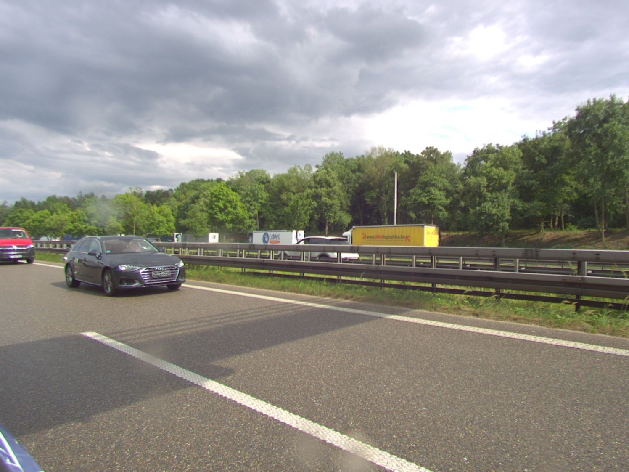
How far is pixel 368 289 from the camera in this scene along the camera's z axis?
9.74 metres

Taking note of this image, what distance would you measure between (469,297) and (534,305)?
3.87 ft

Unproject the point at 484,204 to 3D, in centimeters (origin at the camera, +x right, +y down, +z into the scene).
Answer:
(1941, -346, 4694)

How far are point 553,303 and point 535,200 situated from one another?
182ft

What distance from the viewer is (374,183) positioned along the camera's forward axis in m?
77.1

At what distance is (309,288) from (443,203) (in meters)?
52.2

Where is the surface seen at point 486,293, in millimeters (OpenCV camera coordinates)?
(3282, 1070, 7844)

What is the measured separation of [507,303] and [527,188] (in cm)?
4924

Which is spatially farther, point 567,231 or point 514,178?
point 567,231

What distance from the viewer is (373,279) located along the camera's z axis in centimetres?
926

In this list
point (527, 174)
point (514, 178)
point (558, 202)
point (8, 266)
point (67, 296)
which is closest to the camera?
point (67, 296)

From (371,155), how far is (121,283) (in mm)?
69044

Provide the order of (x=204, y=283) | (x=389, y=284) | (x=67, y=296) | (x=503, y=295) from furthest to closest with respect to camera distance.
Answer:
1. (x=204, y=283)
2. (x=67, y=296)
3. (x=389, y=284)
4. (x=503, y=295)

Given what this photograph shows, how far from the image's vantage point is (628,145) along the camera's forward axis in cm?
4009

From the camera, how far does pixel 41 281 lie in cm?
1438

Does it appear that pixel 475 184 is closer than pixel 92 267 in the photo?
No

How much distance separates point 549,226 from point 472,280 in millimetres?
63320

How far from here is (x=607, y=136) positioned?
45057 millimetres

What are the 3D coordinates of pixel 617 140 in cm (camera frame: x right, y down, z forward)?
(3042, -932, 4055)

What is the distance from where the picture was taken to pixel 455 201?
62.6 meters

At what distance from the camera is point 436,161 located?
6572cm

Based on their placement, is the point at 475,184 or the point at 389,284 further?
the point at 475,184

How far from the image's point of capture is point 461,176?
61655 mm
